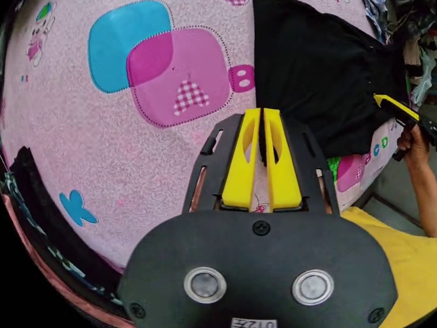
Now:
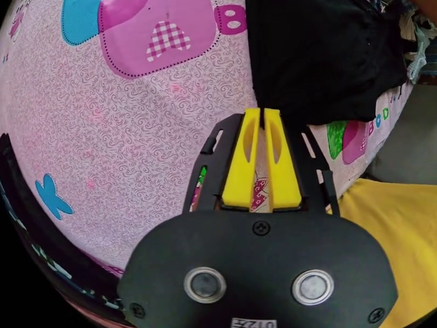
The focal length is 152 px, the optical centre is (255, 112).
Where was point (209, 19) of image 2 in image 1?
[224, 79]
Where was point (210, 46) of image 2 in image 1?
[225, 102]
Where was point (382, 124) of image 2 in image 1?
[381, 153]
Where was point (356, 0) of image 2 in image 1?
[359, 39]
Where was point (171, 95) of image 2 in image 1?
[194, 142]
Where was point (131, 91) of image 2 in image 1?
[161, 137]
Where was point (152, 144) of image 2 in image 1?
[177, 177]
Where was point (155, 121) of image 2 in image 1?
[181, 160]
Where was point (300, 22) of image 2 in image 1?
[302, 76]
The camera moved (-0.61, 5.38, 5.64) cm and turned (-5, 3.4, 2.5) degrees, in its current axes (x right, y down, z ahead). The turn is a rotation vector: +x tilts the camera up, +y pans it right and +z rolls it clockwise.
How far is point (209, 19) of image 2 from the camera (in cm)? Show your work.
Same point in image 1: (224, 79)
Lens distortion: too large to triangulate
Estimated depth ~ 17.8 cm
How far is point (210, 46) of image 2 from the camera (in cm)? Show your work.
Same point in image 1: (225, 102)
Lens distortion: too large to triangulate
Estimated depth ~ 18.6 cm
